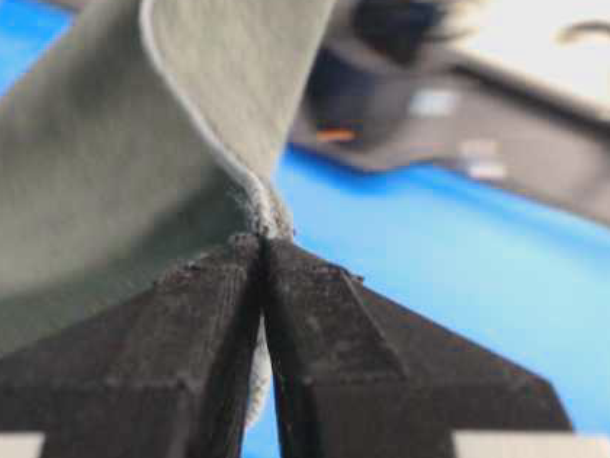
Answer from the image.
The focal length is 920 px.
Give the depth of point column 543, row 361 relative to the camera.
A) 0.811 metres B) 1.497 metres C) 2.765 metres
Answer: A
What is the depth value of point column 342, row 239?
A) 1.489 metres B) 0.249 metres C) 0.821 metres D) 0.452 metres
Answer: C
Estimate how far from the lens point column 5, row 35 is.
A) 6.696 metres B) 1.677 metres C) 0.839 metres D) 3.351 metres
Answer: C
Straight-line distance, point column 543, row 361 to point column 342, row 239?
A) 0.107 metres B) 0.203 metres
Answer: B
